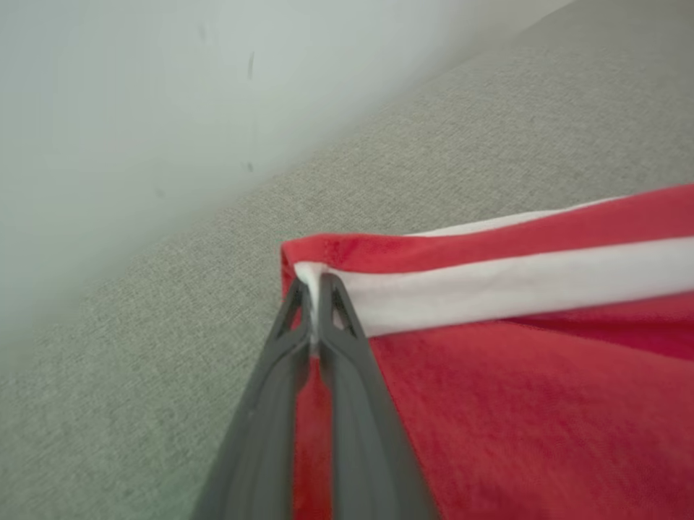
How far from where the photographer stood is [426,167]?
0.658 ft

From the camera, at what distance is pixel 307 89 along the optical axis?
1.008ft

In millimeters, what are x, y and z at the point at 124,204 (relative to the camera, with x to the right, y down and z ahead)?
(-169, -42, 249)

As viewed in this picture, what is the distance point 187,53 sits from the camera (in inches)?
8.81

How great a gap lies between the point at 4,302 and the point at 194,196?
0.516ft

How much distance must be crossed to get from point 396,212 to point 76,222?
22.4 centimetres

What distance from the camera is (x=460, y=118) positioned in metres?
0.234

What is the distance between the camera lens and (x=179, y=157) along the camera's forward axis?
10.20 inches

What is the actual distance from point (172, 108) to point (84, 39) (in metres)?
0.065

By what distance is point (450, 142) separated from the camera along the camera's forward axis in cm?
21.6

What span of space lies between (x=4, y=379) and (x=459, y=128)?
26.4 cm

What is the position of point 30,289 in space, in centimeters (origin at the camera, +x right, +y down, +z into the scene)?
(-23.2, 2.3, 23.2)

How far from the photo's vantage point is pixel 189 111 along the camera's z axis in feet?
0.809

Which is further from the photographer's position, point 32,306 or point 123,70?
point 32,306

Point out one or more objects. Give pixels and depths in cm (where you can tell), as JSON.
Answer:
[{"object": "pale wall", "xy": [28, 144], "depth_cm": 18.7}, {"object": "garment", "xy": [570, 390]}]

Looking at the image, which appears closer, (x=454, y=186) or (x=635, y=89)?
(x=454, y=186)

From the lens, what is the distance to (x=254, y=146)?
0.302 metres

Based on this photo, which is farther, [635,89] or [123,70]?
[635,89]
